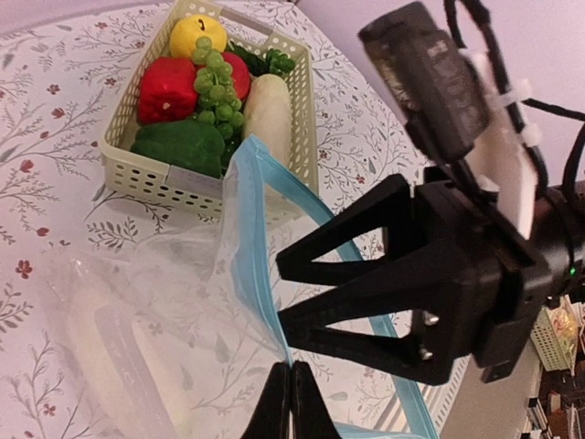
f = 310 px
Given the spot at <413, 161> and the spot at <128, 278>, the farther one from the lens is the spot at <413, 161>.
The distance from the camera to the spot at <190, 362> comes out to 26 cm.
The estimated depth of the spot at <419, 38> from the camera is 8 cm.
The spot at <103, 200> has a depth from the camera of 27 cm.
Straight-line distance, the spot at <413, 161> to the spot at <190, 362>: 57 cm.
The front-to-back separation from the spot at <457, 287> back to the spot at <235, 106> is 24 cm.
